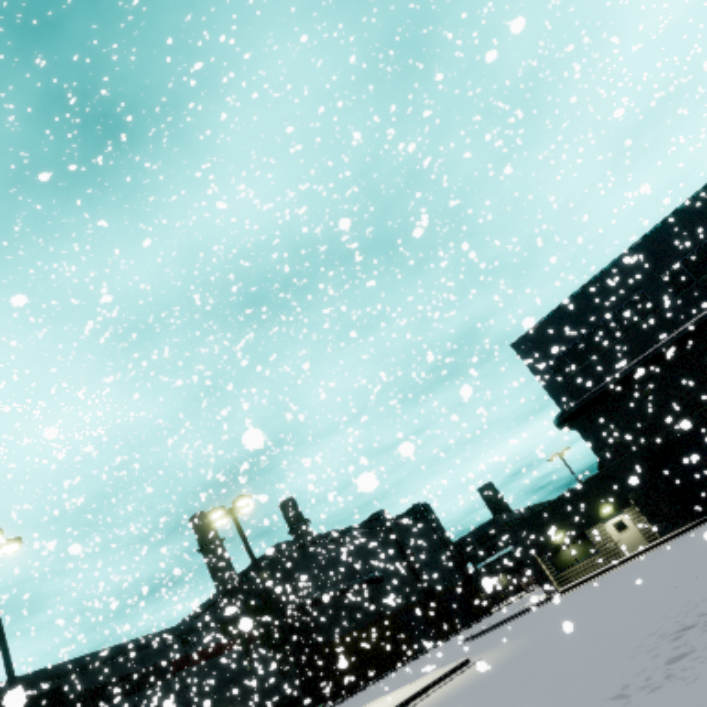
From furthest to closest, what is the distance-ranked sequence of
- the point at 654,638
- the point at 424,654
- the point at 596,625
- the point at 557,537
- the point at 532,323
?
the point at 424,654
the point at 557,537
the point at 596,625
the point at 654,638
the point at 532,323

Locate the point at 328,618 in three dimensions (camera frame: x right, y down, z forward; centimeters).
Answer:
(-271, 2721, 5748)

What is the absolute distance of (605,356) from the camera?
127ft

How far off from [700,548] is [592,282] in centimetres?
2167

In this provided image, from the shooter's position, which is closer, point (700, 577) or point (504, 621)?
point (700, 577)

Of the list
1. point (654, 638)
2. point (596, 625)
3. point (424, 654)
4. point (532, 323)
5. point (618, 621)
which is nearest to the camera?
point (532, 323)

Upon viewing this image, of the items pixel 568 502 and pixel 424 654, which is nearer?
pixel 568 502

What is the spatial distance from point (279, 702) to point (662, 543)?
32.9 meters

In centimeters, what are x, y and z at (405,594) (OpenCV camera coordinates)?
(593, 2895, 6839)

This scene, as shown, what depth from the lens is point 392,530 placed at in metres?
72.5

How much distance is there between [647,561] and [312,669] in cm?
3937

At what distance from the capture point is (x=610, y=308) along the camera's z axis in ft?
128

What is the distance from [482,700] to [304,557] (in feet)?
168

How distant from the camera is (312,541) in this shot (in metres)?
62.3

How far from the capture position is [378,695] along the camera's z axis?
1325 inches

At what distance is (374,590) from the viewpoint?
6428 cm

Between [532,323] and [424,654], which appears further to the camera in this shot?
[424,654]

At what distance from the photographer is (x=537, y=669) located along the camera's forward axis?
1315cm

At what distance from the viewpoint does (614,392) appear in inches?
1476

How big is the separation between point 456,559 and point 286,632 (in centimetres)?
5981

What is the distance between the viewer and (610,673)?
9176 millimetres

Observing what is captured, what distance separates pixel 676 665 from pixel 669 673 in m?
0.24

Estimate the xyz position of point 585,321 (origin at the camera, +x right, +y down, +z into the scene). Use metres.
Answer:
(14.39, -1.74, 39.72)
